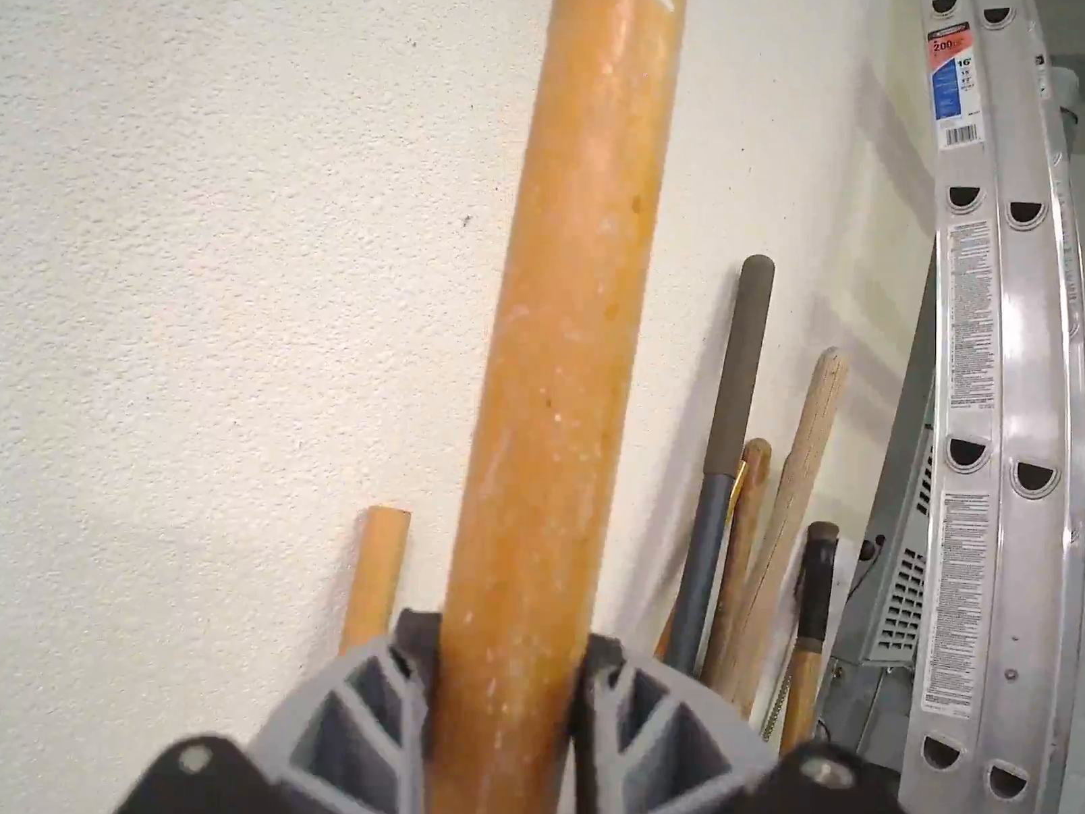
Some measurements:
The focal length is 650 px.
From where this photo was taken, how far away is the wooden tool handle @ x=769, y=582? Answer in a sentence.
The depth at the wooden tool handle @ x=769, y=582 is 61.1 centimeters.
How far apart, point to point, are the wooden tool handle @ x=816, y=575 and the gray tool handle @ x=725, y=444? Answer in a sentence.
The estimated distance from the gray tool handle @ x=725, y=444 to the wooden tool handle @ x=816, y=575 is 35.6 centimeters.
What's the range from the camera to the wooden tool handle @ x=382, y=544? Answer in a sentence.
The wooden tool handle @ x=382, y=544 lies at roughly 43.9 centimeters from the camera.
